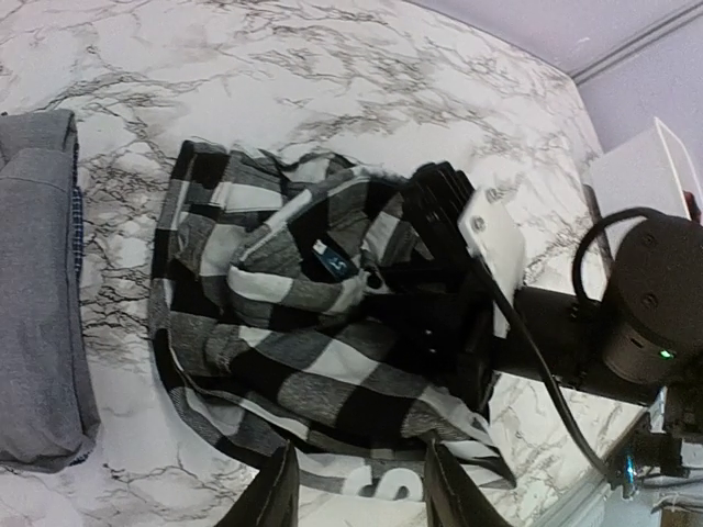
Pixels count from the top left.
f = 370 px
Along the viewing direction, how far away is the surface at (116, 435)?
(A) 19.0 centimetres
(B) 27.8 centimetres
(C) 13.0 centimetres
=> (A) 19.0 centimetres
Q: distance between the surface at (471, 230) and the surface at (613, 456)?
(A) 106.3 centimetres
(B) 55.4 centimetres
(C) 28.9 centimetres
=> (B) 55.4 centimetres
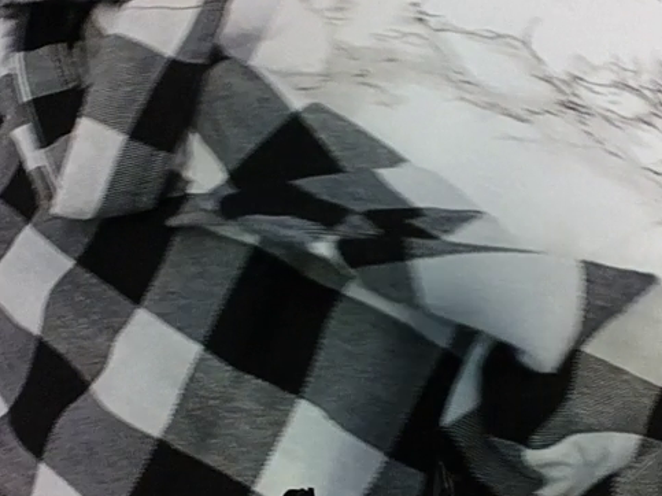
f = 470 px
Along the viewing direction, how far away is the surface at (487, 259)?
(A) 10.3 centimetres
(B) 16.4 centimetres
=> (A) 10.3 centimetres
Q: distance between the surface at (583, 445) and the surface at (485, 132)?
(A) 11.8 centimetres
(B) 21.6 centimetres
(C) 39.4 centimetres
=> (A) 11.8 centimetres
